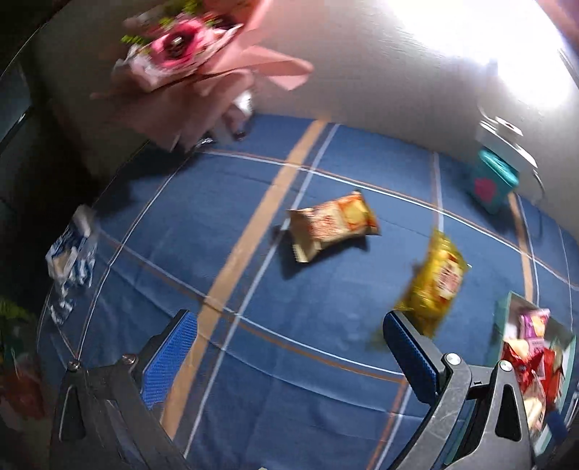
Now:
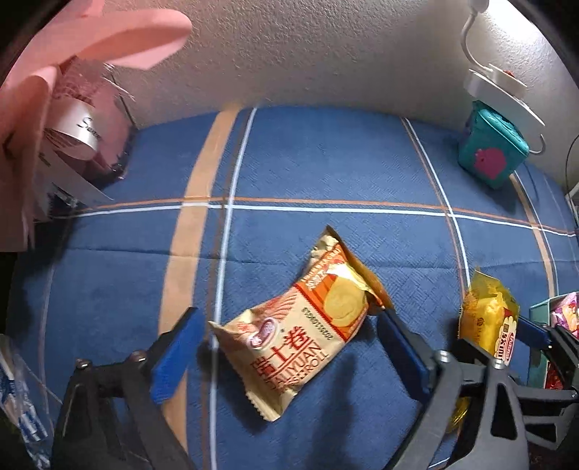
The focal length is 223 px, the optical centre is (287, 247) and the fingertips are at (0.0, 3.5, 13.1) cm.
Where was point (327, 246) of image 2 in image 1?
[355, 195]
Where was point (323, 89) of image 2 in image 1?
[381, 122]
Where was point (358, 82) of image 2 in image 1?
[404, 121]
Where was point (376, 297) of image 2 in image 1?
[371, 219]
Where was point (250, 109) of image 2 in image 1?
[334, 123]
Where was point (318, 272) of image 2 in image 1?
[346, 199]
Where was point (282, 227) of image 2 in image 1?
[335, 187]
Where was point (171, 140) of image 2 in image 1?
[280, 128]
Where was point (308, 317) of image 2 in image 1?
[336, 213]
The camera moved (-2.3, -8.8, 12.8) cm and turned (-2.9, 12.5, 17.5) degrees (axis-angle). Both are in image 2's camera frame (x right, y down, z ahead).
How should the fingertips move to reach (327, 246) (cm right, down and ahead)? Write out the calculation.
In image 1: (355, 195)
Lens distortion: too large to triangulate
Depth: about 12.7 cm
Right of the camera = (x - centre x) * depth / focal length = (327 - 287) * 12.7 / 223 = 2.3 cm
Down from the camera = (y - centre y) * depth / focal length = (246 - 247) * 12.7 / 223 = -0.1 cm
Offset = (right, down, depth) - fingertips = (2.3, -0.1, 12.7) - (0.0, 3.5, 13.1) = (2.3, -3.6, -0.4) cm
Between the fingers? no
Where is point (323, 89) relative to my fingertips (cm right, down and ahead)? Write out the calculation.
In image 1: (381, 122)
Lens distortion: too large to triangulate
Depth: about 21.3 cm
Right of the camera: about 4.2 cm
Down from the camera: about -18.8 cm
Offset = (right, down, depth) - fingertips = (4.2, -18.8, 21.3) - (0.0, 3.5, 13.1) = (4.2, -22.3, 8.2) cm
Between the fingers? no
